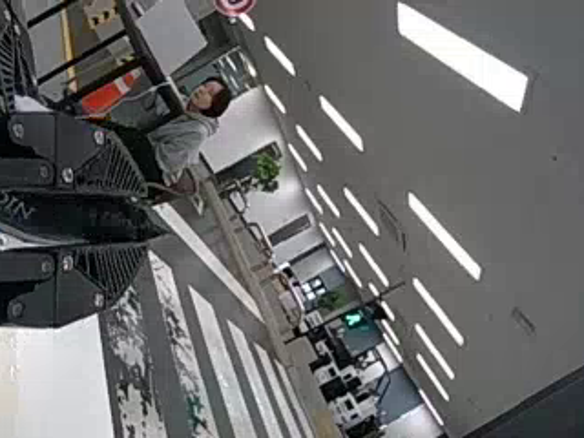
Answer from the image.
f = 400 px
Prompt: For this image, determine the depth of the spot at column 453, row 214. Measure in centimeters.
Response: 416.2

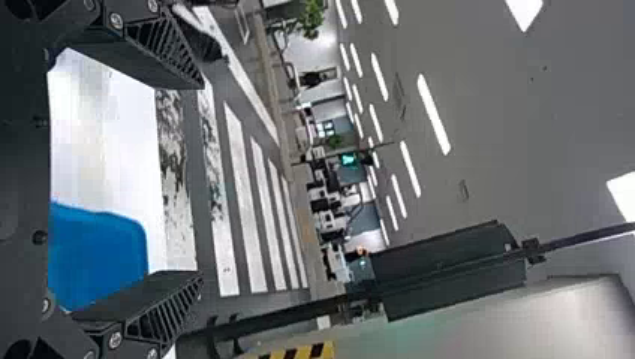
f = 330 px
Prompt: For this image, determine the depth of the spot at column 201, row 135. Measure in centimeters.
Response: 295.7

